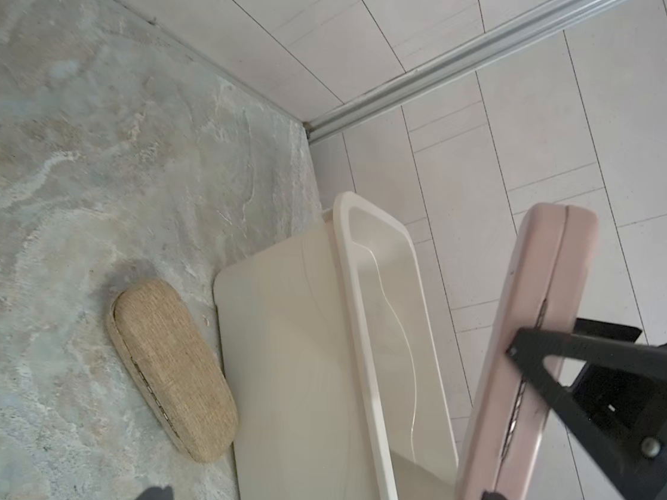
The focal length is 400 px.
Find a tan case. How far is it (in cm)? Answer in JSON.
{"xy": [165, 353], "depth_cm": 32.2}
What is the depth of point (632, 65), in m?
0.578
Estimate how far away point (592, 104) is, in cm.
60.0
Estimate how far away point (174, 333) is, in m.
0.334
